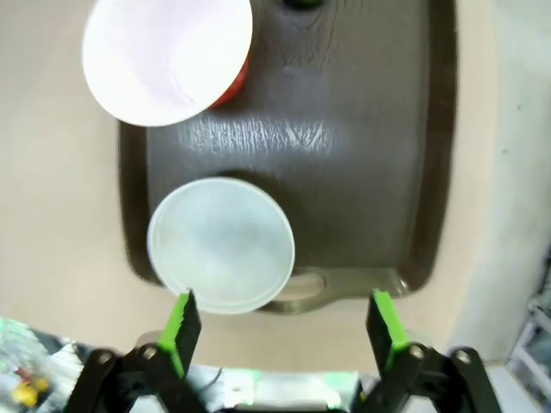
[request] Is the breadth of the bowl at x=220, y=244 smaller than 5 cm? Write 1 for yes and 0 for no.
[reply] 0
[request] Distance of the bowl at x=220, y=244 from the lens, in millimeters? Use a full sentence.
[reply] The depth of the bowl at x=220, y=244 is 272 mm.
